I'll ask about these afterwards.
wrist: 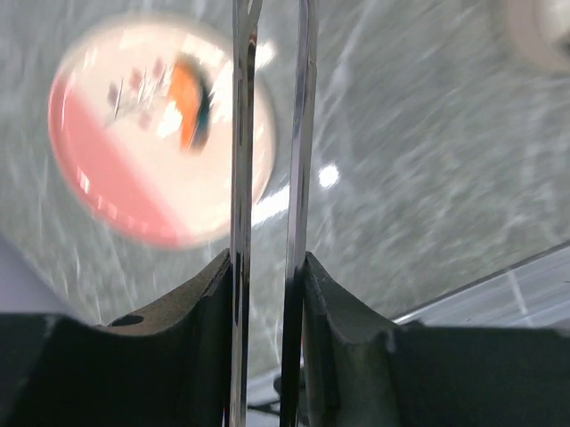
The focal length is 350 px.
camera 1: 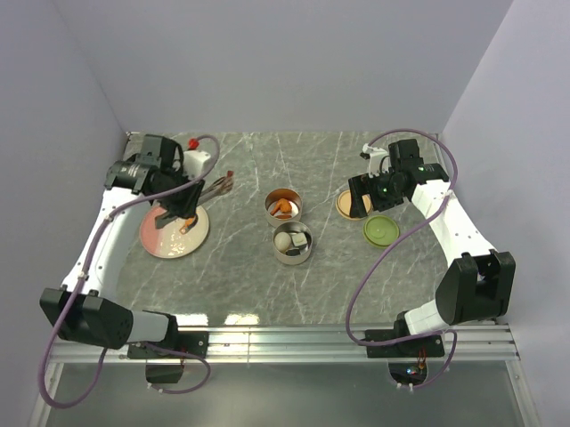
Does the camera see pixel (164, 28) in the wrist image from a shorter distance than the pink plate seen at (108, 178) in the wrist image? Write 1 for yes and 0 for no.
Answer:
1
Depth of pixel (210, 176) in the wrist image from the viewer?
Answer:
33.9 cm or so.
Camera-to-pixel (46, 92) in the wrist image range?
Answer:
About 32.1 cm from the camera.
